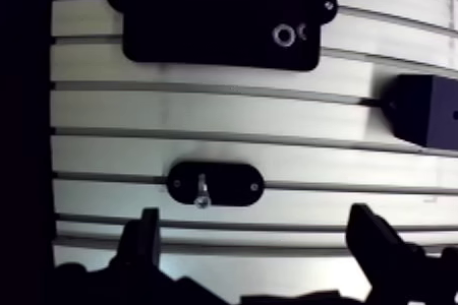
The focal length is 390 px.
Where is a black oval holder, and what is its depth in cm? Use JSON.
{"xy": [217, 184], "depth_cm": 40.7}
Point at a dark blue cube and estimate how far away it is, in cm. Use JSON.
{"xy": [437, 110], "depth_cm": 32.9}
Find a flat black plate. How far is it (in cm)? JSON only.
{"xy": [216, 19], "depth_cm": 37.5}
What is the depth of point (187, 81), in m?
0.399
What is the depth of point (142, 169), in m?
0.420
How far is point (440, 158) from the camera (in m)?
0.411
